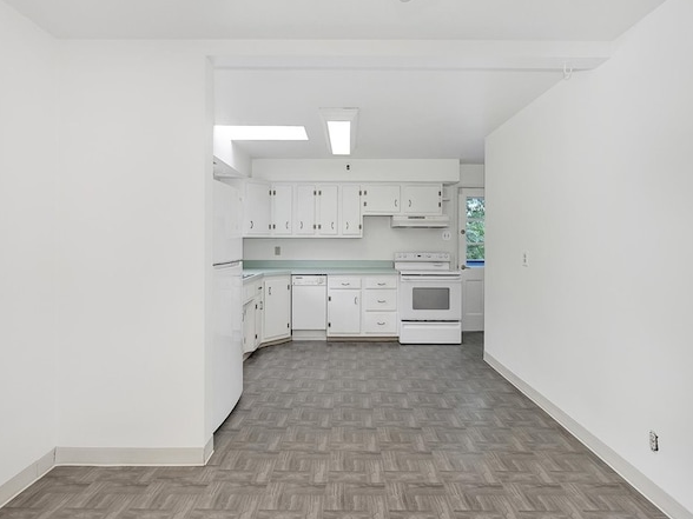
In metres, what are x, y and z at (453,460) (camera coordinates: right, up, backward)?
(0.62, -1.17, -2.79)

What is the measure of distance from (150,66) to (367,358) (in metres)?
3.69

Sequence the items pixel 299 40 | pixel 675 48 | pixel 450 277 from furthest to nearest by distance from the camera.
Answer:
pixel 450 277, pixel 299 40, pixel 675 48

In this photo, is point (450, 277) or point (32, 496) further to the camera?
point (450, 277)

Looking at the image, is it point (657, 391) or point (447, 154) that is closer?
point (657, 391)

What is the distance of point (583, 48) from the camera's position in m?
2.73

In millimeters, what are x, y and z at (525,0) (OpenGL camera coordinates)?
(839, 1219, -2254)

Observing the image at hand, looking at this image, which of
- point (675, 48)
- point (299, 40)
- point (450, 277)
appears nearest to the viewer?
point (675, 48)

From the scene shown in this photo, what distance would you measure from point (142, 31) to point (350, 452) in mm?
2694

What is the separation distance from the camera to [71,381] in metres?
2.72

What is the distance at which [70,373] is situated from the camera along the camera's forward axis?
272cm

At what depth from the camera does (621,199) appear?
263 centimetres

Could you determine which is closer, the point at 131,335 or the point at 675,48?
the point at 675,48

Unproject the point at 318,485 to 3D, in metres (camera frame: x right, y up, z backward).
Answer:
(-0.15, -1.18, -2.51)

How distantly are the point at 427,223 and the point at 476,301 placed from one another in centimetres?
143

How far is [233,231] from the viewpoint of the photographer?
11.4ft

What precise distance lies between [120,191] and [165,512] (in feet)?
5.61

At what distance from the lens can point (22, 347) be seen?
95.8 inches

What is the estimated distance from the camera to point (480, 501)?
2.35m

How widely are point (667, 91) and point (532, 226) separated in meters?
1.71

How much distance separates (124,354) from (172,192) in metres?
0.97

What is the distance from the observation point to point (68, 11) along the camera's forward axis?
238 cm

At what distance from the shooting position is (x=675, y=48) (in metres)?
2.19
